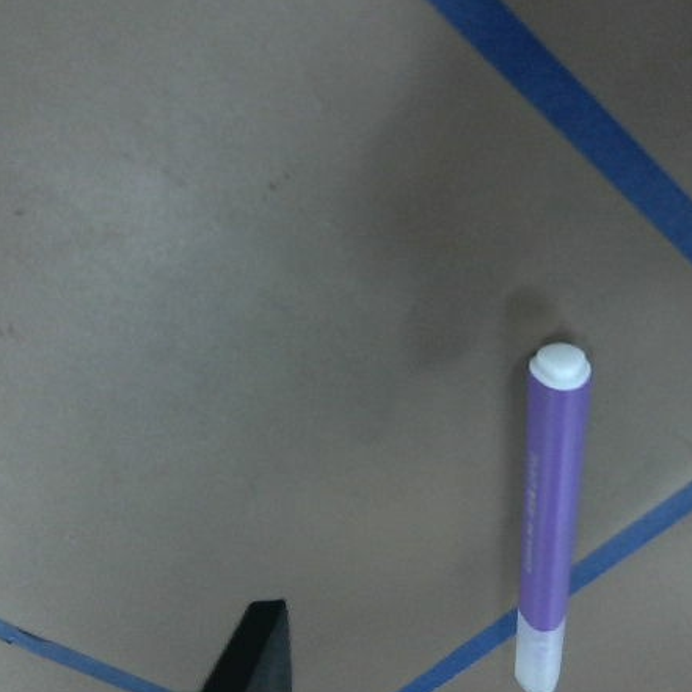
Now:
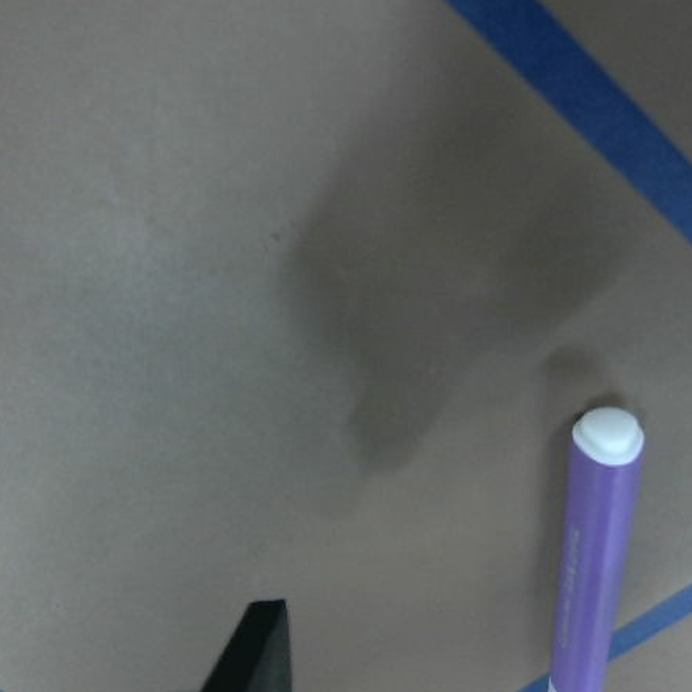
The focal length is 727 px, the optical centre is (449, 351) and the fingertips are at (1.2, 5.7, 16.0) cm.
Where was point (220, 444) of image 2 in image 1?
[222, 379]
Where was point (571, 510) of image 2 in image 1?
[530, 437]
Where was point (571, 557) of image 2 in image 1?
[532, 482]
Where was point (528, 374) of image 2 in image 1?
[491, 313]
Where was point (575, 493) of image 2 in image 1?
[532, 420]
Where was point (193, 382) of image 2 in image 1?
[200, 319]
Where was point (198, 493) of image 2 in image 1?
[202, 425]
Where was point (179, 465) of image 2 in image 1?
[186, 398]
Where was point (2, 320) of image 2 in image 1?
[34, 261]
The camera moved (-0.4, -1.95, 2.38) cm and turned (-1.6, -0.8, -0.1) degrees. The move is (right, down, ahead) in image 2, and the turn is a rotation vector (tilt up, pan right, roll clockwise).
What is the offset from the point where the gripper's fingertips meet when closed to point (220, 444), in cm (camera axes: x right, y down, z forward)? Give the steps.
Same point in image 1: (222, 379)
Lens distortion: small
Without the rotation = (222, 379) rotated by (1.6, 0.8, 0.1) degrees = (233, 358)
Shift in y = 358 - 444 = -86 px
Pixels from centre = 358 - 351 = 7 px
Depth = (focal length * move down - pixels from centre * move ahead) / shift = (727 * (-1.95) - 7 * 2.38) / (-86) = (-1417.65 - 16.66) / (-86) = -1434.31 / (-86) = 16.7 cm
Right of the camera = (x - centre x) * depth / focal length = (220 - 449) * 16.7 / 727 = -5.3 cm
Down from the camera = (y - centre y) * depth / focal length = (444 - 351) * 16.7 / 727 = 2.1 cm
Offset = (right, down, depth) - fingertips = (-5.3, 2.1, 16.7) - (1.2, 5.7, 16.0) = (-6.5, -3.6, 0.7) cm
If I closed now, would that point be between the fingertips? no
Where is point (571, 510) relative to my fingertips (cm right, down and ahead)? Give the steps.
Same point in image 1: (530, 437)
Lens distortion: small
Without the rotation = (530, 437) rotated by (1.6, 0.8, 0.1) degrees = (540, 417)
Shift in y = 417 - 510 = -93 px
Pixels from centre = 417 - 351 = 66 px
Depth = (focal length * move down - pixels from centre * move ahead) / shift = (727 * (-1.95) - 66 * 2.38) / (-93) = (-1417.65 - 157.08) / (-93) = -1574.73 / (-93) = 16.9 cm
Right of the camera = (x - centre x) * depth / focal length = (571 - 449) * 16.9 / 727 = 2.8 cm
Down from the camera = (y - centre y) * depth / focal length = (510 - 351) * 16.9 / 727 = 3.7 cm
Offset = (right, down, depth) - fingertips = (2.8, 3.7, 16.9) - (1.2, 5.7, 16.0) = (1.6, -2.0, 0.9) cm
If I closed now, would that point be between the fingertips? no
